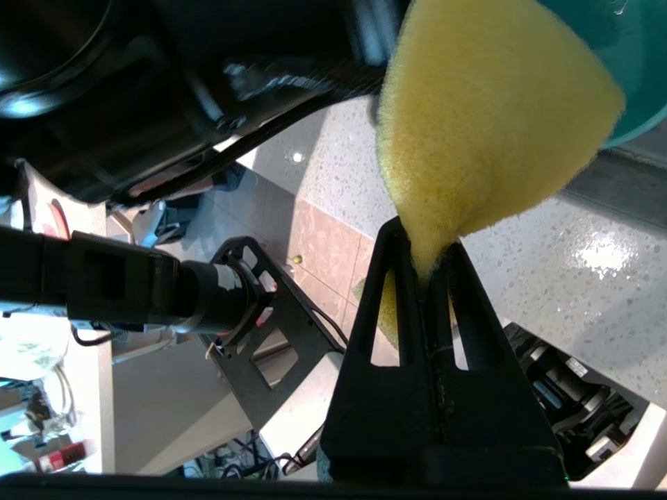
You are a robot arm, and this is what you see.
What depth does the camera see the surface at <245, 320> at? A rough figure will do.
59 centimetres
The sponge seen at <483, 117> or the surface at <572, 269>, farther from camera?
the surface at <572, 269>
Does the surface at <538, 40> appear deeper in the image than the surface at <341, 472>?
yep
Please give distance of the sponge seen at <483, 117> from the surface at <572, 269>. A rough figure will do.
23 centimetres
